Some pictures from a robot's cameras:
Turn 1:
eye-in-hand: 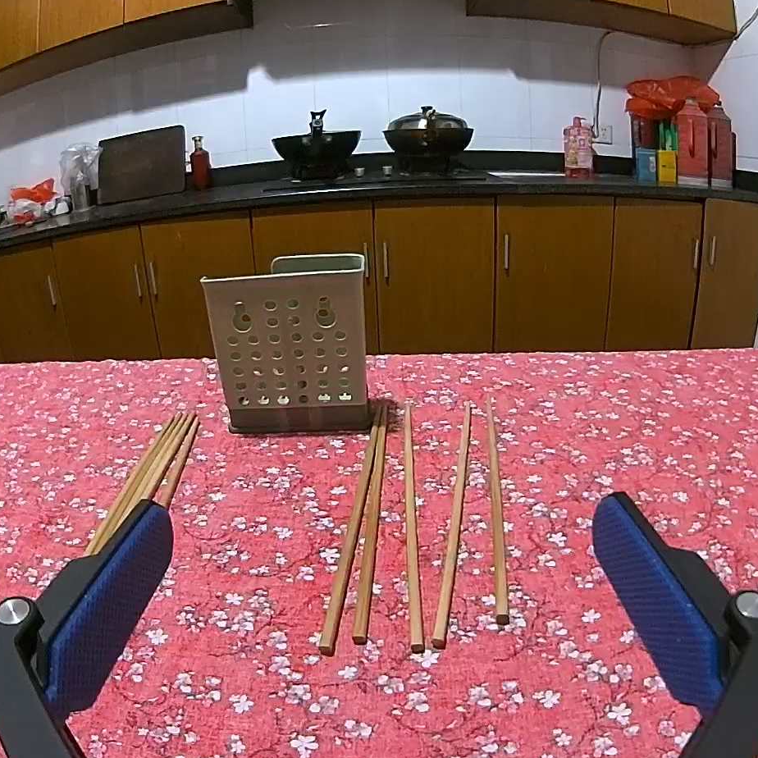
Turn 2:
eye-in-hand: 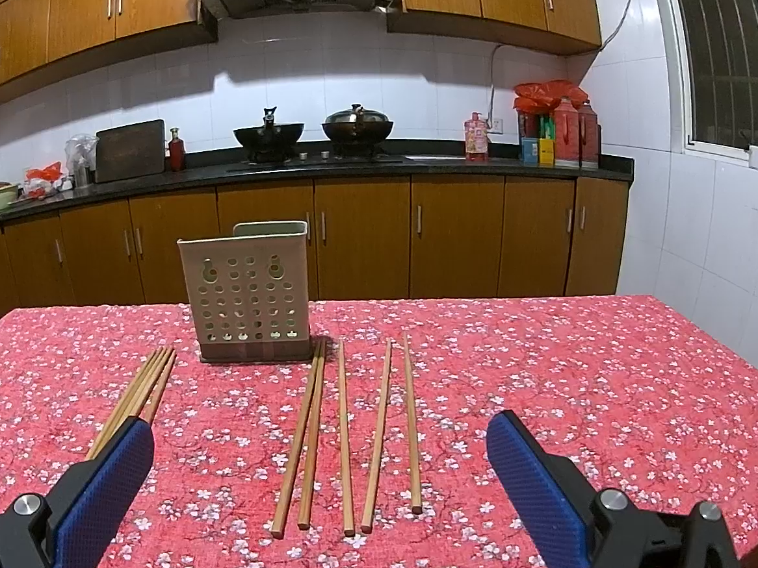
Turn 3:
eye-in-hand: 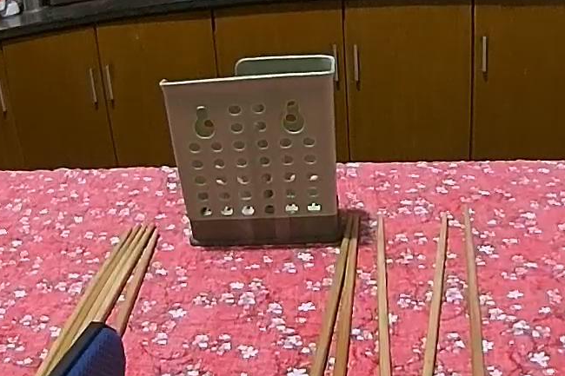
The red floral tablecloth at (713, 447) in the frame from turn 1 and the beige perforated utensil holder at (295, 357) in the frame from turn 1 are 377 millimeters apart.
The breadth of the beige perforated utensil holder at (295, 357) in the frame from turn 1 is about 130 millimeters.
